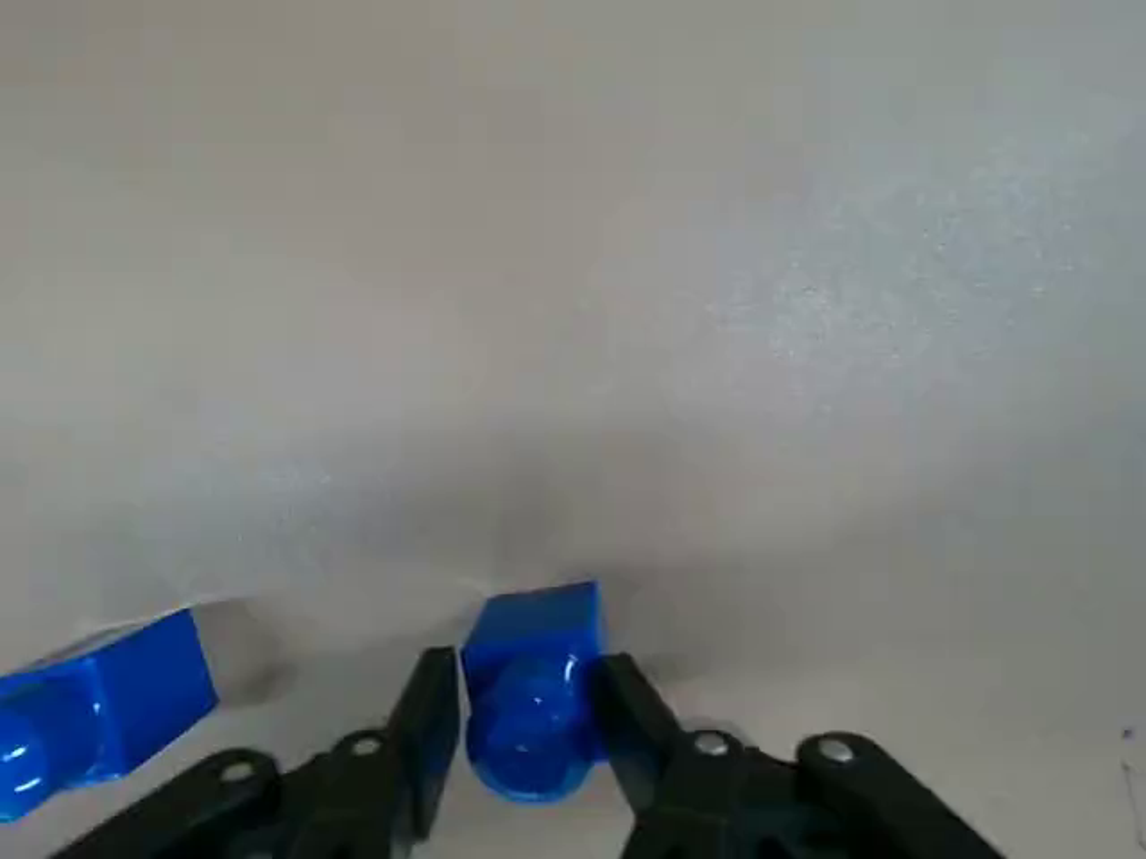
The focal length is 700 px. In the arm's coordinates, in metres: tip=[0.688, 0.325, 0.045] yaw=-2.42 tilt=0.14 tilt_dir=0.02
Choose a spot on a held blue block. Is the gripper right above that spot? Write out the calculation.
Held blue block: at (534, 629)
Spot straight below the gripper: (537, 675)
Gap right in the image ~ -0.001 m
Gap up in the image ~ 0.010 m
Image right, in the arm's axes = (cos(yaw), sin(yaw)) = (cos(-2.42), sin(-2.42)) = (-0.751, -0.661)
Image up, in the arm's axes = (-sin(yaw), cos(yaw)) = (0.661, -0.751)
Move = gap right * image right + gap up * image up = -0.001 * (-0.751, -0.661) + 0.010 * (0.661, -0.751) = (0.007, -0.007) m
Goal = tip + move = (0.688, 0.325) + (0.007, -0.007) = (0.695, 0.318) m
Length of the move = sqrt(0.007**2 + (-0.007)**2) = 0.010 m
Lined up (within 0.02 m)? 0.010 < 0.02, so yes
